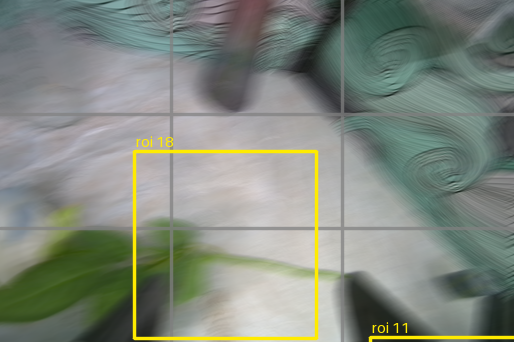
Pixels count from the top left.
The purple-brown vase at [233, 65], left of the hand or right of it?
Left for the purple-brown vase at [233, 65].

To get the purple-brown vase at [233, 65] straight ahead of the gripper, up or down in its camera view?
Up from the camera's view.

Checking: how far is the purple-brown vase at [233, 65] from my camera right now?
The depth is 334 millimetres.

